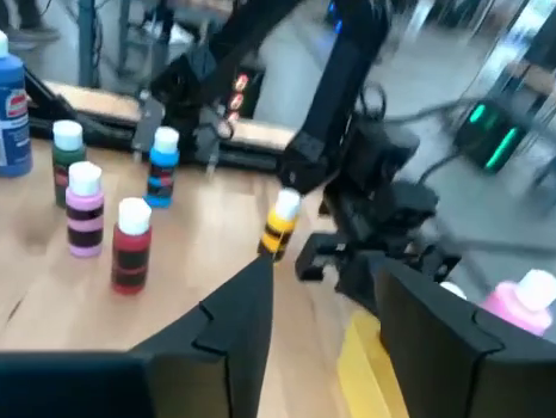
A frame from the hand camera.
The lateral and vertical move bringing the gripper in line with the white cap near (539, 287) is 18.5 cm right and 11.1 cm down.
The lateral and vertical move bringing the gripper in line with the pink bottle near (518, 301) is 17.4 cm right and 12.7 cm down.
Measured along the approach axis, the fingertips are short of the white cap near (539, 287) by 16.9 cm.
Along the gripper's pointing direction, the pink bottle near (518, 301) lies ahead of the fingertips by 17.3 cm.
